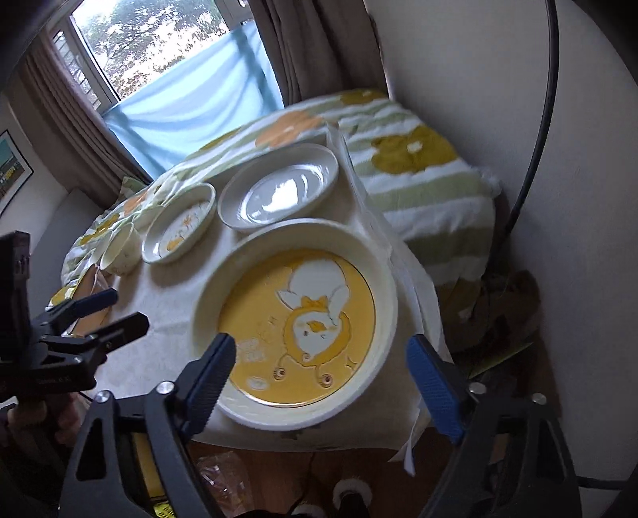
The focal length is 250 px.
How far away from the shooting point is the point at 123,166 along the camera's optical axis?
114.9 cm

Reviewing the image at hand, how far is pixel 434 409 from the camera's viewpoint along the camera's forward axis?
0.07 m

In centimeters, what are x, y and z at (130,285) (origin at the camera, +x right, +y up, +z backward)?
(-36.3, -2.6, -36.7)

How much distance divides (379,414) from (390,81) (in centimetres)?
137.8

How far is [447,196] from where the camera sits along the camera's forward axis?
482 millimetres

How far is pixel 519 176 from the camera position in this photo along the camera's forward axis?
1.471ft

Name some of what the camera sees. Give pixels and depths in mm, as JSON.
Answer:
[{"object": "floral duvet", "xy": [419, 171], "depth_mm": 543}]

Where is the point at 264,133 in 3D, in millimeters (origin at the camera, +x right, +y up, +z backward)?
(-238, 600, -916)

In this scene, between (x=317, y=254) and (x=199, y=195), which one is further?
(x=199, y=195)

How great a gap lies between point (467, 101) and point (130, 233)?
0.93 m

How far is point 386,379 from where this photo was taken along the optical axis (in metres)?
0.18

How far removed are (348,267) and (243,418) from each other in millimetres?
164

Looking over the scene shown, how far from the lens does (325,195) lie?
0.30 m

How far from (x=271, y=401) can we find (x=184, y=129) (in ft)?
5.42

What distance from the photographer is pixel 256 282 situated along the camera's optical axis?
257 millimetres

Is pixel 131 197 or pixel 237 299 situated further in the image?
pixel 131 197

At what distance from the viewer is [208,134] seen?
1.27 meters

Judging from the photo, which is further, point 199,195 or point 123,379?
point 199,195
